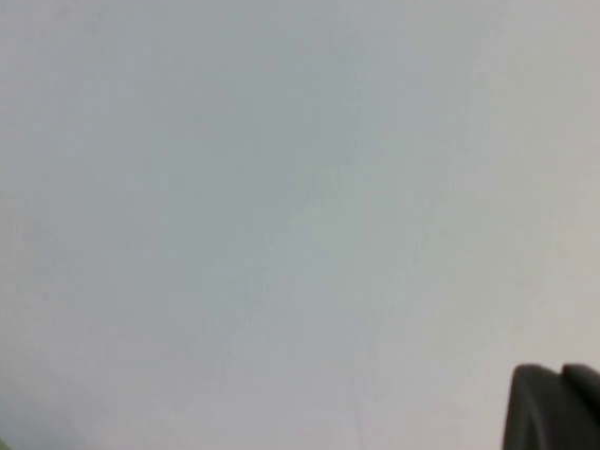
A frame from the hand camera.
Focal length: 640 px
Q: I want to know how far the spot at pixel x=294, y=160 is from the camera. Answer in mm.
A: I'd say 576 millimeters.
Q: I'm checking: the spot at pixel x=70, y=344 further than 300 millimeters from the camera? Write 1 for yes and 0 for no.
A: 1
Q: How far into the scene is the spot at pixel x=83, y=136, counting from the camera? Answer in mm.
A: 636 millimeters from the camera.
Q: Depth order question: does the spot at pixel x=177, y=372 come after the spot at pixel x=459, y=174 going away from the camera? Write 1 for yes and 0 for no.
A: 1
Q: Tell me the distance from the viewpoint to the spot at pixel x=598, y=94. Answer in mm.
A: 497 millimeters from the camera.
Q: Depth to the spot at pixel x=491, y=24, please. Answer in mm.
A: Somewhere near 511 millimeters.
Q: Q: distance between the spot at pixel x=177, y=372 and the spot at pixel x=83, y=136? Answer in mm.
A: It's about 252 millimeters.
